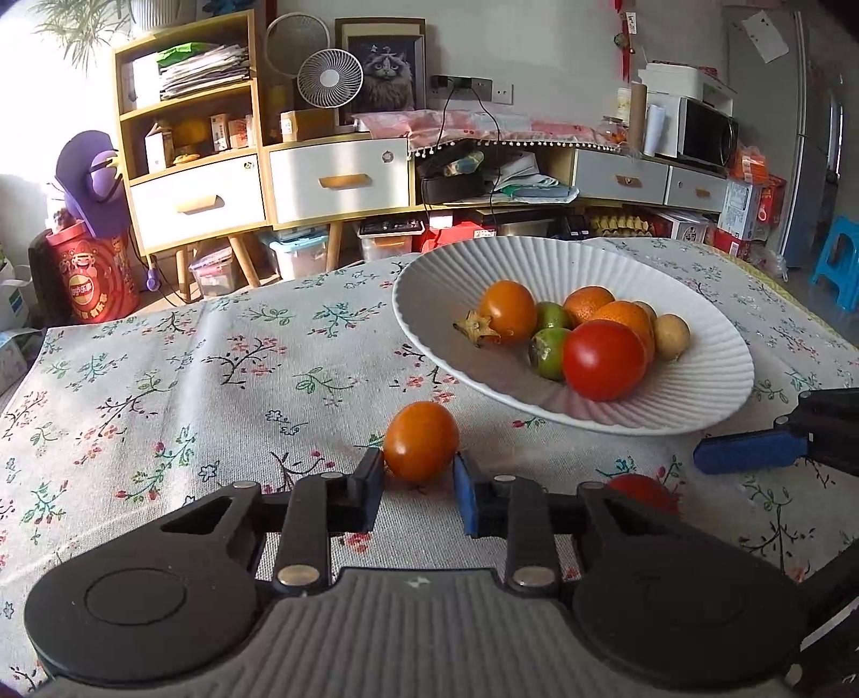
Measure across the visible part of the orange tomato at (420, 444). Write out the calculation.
Physical size ≈ 3.1 cm
Opposite edges: (408, 482), (435, 402)
Size in pixels = sqrt((435 - 408)^2 + (482 - 402)^2) = 84 px
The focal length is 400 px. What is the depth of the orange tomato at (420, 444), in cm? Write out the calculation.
Depth = focal length * physical size / size in pixels = 400 * 3.1 / 84 = 14.8 cm
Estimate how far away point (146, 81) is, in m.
0.62
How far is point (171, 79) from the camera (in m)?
0.63
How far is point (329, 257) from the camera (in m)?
1.08
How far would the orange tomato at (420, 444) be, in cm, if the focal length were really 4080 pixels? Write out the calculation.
Depth = focal length * physical size / size in pixels = 4080 * 3.1 / 84 = 150.6 cm
